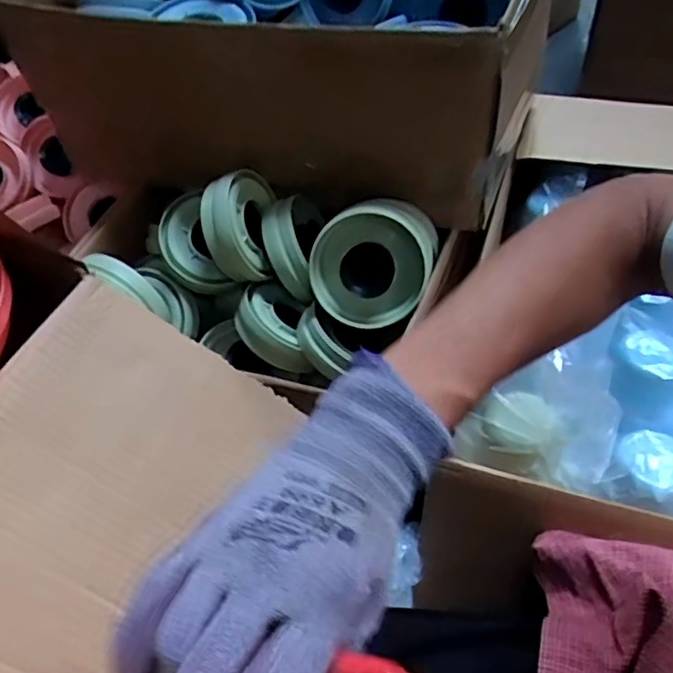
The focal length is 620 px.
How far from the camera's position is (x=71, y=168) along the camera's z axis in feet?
3.124

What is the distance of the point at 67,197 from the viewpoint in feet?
3.321

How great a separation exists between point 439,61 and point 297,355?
0.350m

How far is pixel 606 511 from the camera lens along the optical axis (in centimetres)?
56.1

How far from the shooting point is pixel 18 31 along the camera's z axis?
74.6 cm

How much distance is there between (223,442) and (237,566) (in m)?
0.341

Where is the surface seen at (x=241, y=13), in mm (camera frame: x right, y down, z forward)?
(-115, -394, 758)

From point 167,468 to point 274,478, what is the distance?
0.302m

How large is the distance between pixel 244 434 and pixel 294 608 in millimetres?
369

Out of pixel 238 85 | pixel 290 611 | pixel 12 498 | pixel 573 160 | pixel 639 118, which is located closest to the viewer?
pixel 290 611

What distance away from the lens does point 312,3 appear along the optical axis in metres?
0.922

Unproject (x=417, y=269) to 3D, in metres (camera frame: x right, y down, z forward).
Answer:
(0.091, -0.075, 0.699)

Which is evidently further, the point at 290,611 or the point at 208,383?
the point at 208,383

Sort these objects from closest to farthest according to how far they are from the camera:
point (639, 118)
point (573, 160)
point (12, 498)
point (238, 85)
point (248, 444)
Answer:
1. point (12, 498)
2. point (248, 444)
3. point (238, 85)
4. point (573, 160)
5. point (639, 118)

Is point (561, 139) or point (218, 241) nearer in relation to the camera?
point (218, 241)

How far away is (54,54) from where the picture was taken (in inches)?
29.37

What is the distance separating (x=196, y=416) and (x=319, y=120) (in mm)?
353

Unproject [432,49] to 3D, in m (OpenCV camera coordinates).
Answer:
(0.092, -0.274, 0.592)

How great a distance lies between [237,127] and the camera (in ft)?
2.419

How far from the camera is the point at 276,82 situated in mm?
664

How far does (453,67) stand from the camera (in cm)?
60.2

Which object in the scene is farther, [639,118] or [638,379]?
[639,118]

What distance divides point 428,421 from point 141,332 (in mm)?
358
